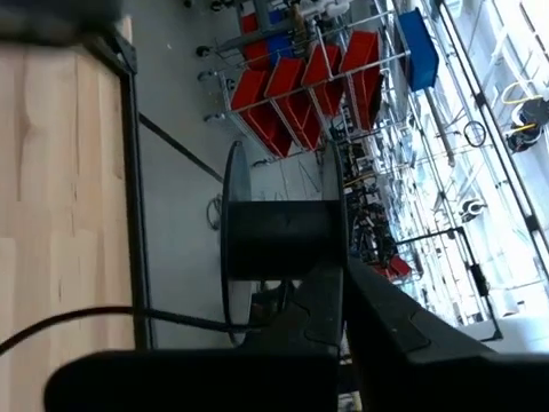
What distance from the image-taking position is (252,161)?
415.0 centimetres

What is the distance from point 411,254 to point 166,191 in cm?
289.5

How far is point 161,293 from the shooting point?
2018 millimetres

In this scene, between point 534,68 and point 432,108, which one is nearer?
point 534,68

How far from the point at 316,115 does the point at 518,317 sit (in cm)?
274.3

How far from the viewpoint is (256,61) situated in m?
3.356

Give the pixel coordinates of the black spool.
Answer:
(267,238)

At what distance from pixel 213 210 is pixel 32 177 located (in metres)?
2.405

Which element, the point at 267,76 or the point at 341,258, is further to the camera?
the point at 267,76

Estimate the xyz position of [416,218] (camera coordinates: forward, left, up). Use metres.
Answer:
(4.181, -1.663, -0.140)

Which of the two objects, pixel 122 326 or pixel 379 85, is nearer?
pixel 122 326

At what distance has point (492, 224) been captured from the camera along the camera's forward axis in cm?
372.1

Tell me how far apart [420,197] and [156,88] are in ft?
10.150

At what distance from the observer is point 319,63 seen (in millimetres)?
3015

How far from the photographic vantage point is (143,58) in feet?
7.968

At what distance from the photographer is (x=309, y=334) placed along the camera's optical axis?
61mm

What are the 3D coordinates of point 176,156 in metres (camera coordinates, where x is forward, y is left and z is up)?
(2.536, 0.644, 0.331)

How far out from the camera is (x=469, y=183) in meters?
3.916
